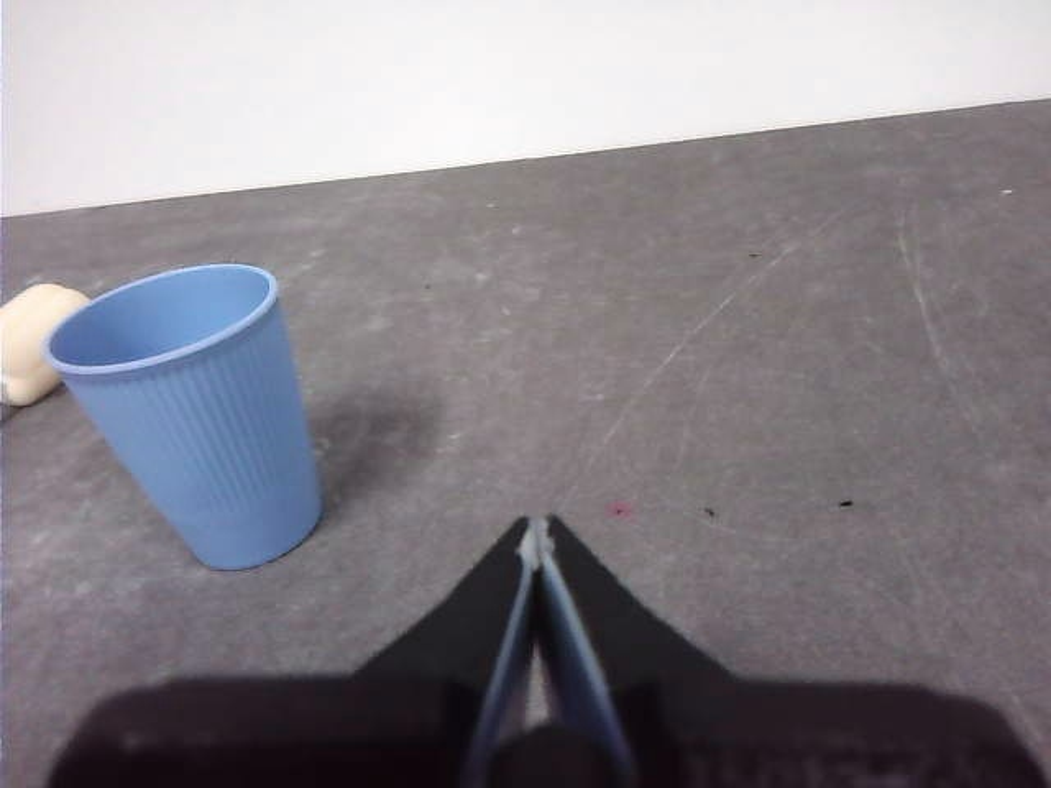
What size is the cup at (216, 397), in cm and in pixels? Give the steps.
Physical size ≈ 12.2 cm
Edge pixels: (134, 282), (311, 529)
Size in pixels = √((311 − 134)² + (529 − 282)²) = 304 px
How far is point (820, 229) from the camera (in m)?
0.500
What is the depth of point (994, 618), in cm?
24.1
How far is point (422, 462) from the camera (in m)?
0.351
